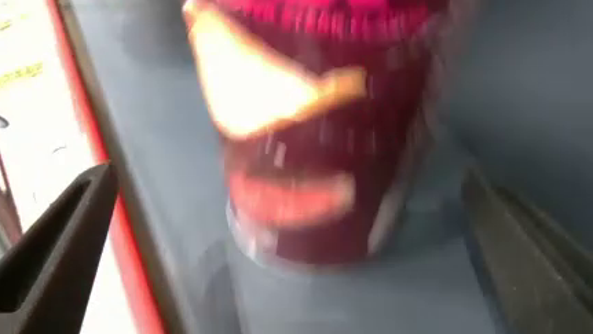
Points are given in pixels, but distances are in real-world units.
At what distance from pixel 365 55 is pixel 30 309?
7.8 cm

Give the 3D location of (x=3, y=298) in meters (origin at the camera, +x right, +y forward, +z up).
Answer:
(-0.053, 0.076, -0.024)

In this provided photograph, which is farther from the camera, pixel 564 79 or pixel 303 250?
pixel 564 79

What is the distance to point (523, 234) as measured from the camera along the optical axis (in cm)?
9.8

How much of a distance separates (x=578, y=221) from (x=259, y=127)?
0.14 meters

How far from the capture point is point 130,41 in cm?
24.6

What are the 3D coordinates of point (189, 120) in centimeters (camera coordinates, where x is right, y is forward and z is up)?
(-5.1, 21.3, 2.2)

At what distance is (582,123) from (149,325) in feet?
0.67

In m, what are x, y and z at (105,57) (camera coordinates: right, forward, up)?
(-0.103, 0.239, 0.059)

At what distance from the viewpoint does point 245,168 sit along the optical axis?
13.4cm

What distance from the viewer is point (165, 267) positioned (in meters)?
0.17

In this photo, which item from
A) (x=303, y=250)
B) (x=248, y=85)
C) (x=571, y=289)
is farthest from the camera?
(x=303, y=250)

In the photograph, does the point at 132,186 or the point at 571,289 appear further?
the point at 132,186

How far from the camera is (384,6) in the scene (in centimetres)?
8.4

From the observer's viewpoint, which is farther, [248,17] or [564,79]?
[564,79]

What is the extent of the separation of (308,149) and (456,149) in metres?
0.11

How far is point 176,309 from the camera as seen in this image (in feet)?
0.53

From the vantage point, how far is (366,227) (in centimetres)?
15.1

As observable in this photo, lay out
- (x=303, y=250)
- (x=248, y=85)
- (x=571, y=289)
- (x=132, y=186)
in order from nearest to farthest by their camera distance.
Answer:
(x=571, y=289) → (x=248, y=85) → (x=303, y=250) → (x=132, y=186)

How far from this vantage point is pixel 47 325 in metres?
0.08

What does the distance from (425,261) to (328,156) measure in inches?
3.16

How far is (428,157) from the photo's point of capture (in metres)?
0.20

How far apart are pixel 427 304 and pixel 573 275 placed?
0.275 ft
